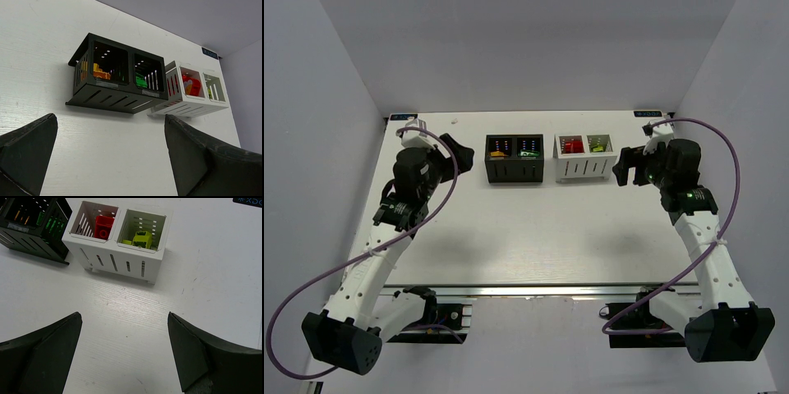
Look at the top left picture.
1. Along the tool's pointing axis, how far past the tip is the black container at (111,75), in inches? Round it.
10 inches
